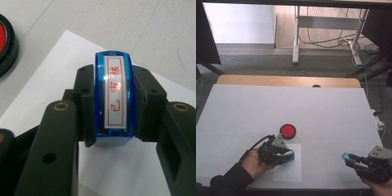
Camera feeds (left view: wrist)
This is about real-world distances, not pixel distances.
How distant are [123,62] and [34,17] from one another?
112mm

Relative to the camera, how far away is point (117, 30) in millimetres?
165

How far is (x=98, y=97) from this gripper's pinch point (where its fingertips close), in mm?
17

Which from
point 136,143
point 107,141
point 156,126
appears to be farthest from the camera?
point 136,143

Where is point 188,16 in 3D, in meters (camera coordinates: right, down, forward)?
(0.091, -0.082, 0.177)

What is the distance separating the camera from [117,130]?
0.10 metres

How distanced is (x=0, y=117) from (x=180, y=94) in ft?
0.47

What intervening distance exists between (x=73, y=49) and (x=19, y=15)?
6.2 centimetres

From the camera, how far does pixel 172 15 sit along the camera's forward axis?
0.576 ft

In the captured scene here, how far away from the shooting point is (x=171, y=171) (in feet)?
0.23

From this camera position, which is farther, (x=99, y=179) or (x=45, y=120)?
(x=99, y=179)

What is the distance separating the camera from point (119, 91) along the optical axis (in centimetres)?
9.0

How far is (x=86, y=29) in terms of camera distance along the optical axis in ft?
0.54

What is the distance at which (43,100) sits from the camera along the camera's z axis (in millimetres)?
138

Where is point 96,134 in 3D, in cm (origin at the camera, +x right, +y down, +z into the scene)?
(-0.1, 2.0, 9.6)

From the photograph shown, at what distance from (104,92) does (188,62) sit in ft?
0.35

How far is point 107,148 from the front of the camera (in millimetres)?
129

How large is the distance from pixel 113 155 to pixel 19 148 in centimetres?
7.5

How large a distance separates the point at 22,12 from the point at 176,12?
0.15 m

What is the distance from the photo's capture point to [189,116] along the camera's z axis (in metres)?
0.07

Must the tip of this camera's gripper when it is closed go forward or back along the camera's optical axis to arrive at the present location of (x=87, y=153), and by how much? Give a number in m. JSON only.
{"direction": "forward", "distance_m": 0.020}

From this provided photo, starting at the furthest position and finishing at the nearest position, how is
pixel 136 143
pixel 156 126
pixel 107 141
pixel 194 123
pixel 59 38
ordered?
1. pixel 59 38
2. pixel 136 143
3. pixel 107 141
4. pixel 156 126
5. pixel 194 123

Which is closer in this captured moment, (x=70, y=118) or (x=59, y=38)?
(x=70, y=118)

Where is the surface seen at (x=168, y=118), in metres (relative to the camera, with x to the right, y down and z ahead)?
(0.028, 0.008, 0.071)

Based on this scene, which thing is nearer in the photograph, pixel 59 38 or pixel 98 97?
pixel 98 97

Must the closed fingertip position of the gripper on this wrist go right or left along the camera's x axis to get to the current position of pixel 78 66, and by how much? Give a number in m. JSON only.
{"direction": "left", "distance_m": 0.022}

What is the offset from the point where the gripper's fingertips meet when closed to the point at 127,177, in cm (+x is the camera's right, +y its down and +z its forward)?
(1.5, 6.0, 1.6)
